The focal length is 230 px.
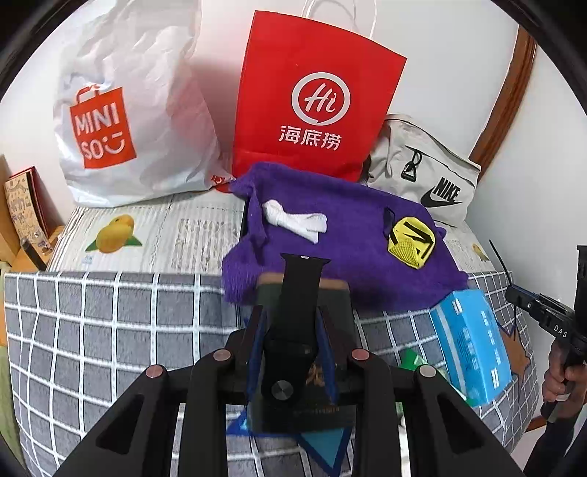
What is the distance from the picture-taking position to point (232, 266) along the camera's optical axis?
0.183 metres

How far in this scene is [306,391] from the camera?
0.125 metres

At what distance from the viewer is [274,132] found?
0.968 feet

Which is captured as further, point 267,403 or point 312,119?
point 312,119

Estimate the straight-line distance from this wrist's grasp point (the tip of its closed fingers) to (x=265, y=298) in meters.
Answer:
0.037

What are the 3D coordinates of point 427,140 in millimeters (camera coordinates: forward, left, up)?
(336, -268, 223)

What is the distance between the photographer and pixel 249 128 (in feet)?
0.939

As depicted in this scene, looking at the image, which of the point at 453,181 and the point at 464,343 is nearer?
the point at 464,343

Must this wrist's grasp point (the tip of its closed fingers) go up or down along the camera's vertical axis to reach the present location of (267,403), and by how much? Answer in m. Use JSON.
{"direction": "down", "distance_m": 0.056}

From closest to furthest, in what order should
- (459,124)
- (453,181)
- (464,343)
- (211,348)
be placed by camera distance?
(211,348)
(464,343)
(453,181)
(459,124)

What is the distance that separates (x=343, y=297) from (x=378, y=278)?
0.117m

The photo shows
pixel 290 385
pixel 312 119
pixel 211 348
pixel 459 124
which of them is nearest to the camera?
pixel 290 385

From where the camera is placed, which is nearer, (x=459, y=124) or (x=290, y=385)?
(x=290, y=385)

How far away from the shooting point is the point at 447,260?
1.006 feet

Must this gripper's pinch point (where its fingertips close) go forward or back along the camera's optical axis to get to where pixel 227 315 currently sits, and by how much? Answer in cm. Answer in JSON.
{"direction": "forward", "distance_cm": 7.0}

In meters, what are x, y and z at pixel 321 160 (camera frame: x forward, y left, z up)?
(0.342, -0.052, 0.153)

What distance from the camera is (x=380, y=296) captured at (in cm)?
22.6

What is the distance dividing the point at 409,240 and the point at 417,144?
0.679ft

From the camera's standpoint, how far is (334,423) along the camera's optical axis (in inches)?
4.49

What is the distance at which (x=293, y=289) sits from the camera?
0.127 metres

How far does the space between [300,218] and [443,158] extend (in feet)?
1.119

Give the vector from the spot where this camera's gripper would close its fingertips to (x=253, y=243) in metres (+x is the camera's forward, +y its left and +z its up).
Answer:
(0.102, 0.037, 0.047)

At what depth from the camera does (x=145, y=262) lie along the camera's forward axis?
216mm

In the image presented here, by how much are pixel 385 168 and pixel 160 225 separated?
15.51 inches

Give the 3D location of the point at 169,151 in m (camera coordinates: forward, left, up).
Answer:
(0.216, 0.140, 0.120)

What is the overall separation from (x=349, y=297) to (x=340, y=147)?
0.254m

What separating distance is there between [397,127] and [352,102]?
0.433 ft
